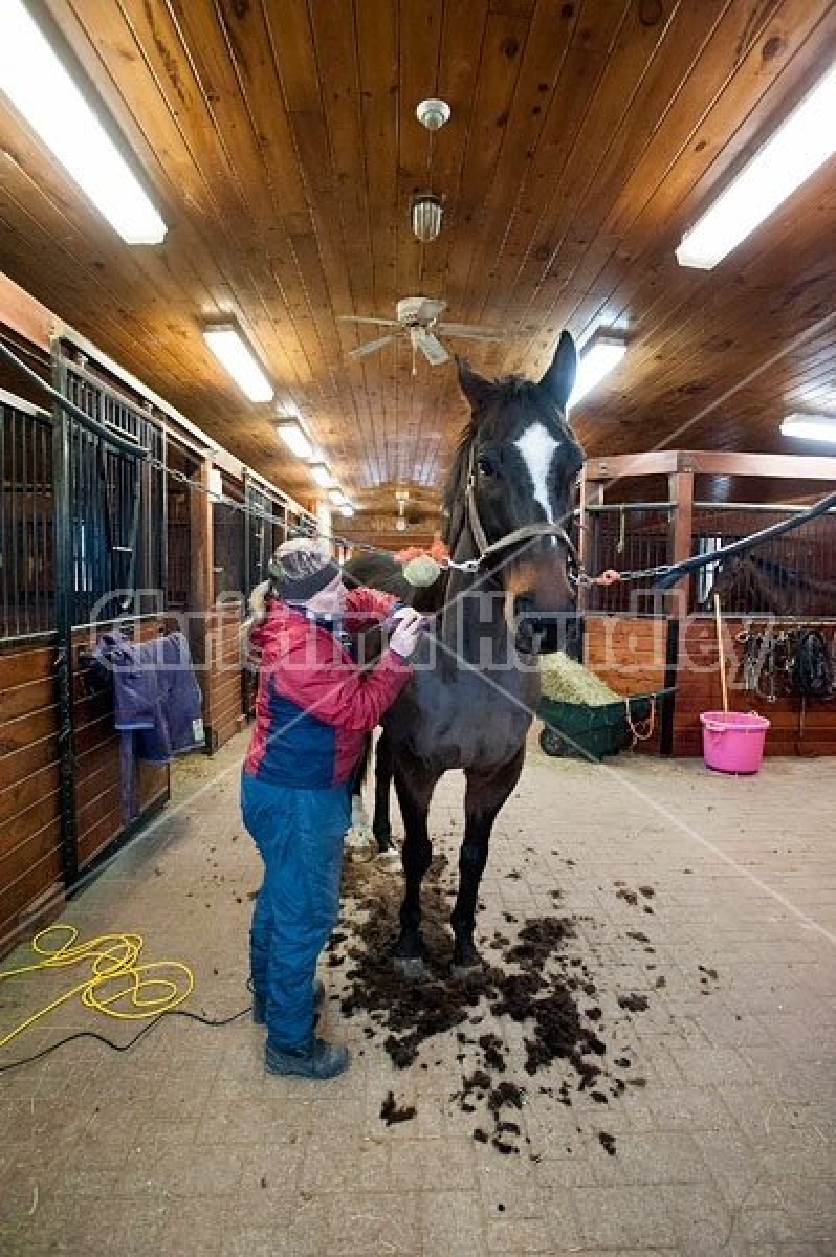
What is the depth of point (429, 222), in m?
2.766
